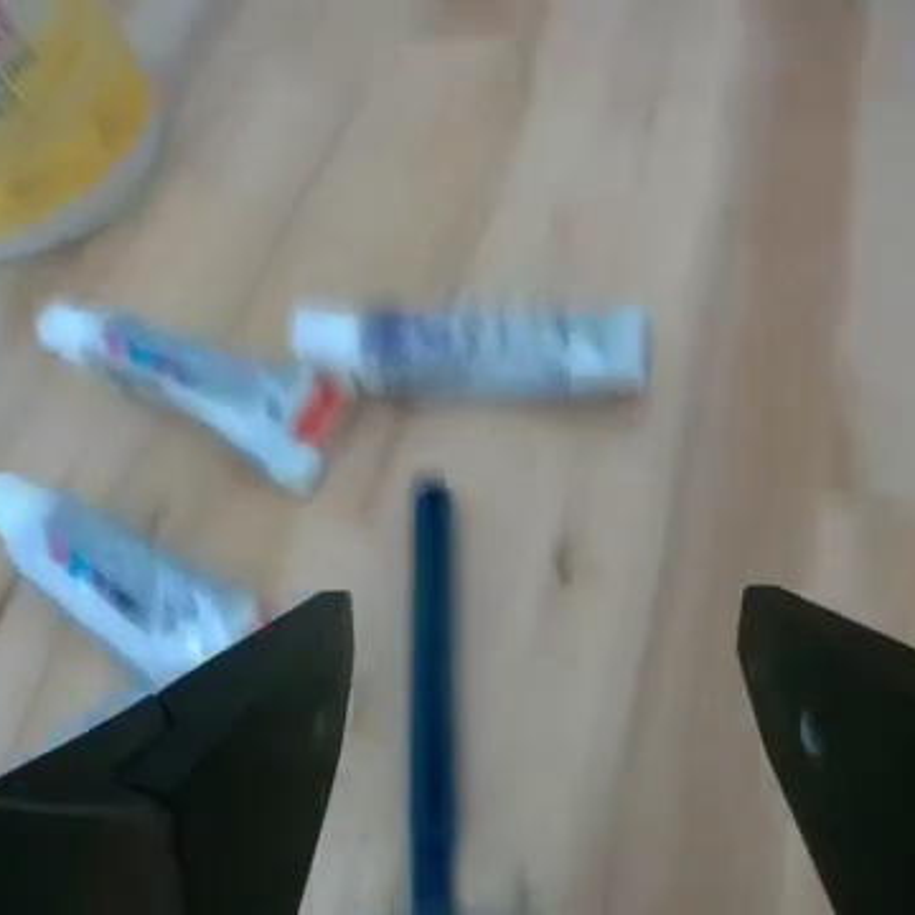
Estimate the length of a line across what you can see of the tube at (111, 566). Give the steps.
True span ≈ 2.6 cm
Opposite edges: (81, 623), (131, 532)
Span in pixels = √((131 − 81)² + (623 − 532)²) = 104 px
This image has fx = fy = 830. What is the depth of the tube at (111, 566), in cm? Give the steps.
Depth = focal length × true span ÷ span in pixels = 830 × 2.6 ÷ 104 = 20.8 cm
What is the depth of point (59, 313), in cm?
25.0
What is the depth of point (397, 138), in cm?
30.4
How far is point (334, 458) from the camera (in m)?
0.235
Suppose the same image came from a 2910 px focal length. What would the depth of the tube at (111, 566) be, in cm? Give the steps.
Depth = focal length × true span ÷ span in pixels = 2910 × 2.6 ÷ 104 = 72.8 cm
